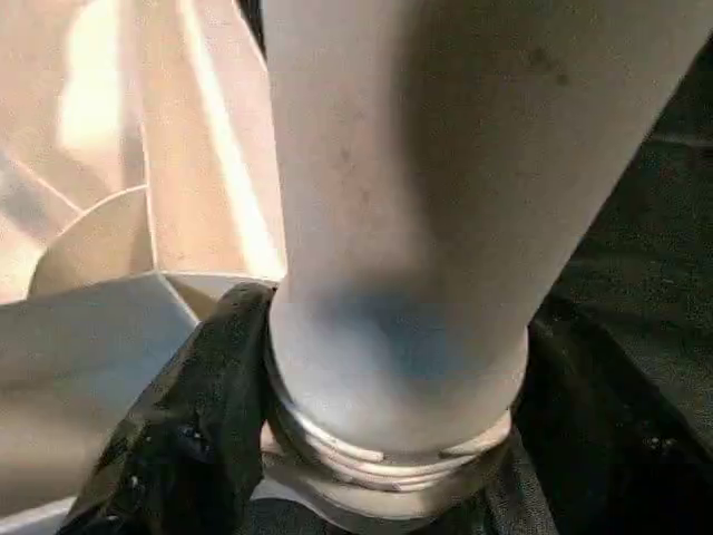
Q: Roughly how far is the surface at x=441, y=456 from the surface at x=418, y=492 in the actual scene (cm)? A rough figure will do. Return JSON.
A: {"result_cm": 1}
Q: Where along the depth axis is the surface at x=441, y=456, counting from the camera (cm)? A rough figure will do. Return JSON.
A: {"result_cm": 8}
Q: What's the depth to the surface at x=368, y=453 (cm)? A rough figure will do. Return JSON.
A: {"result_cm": 9}
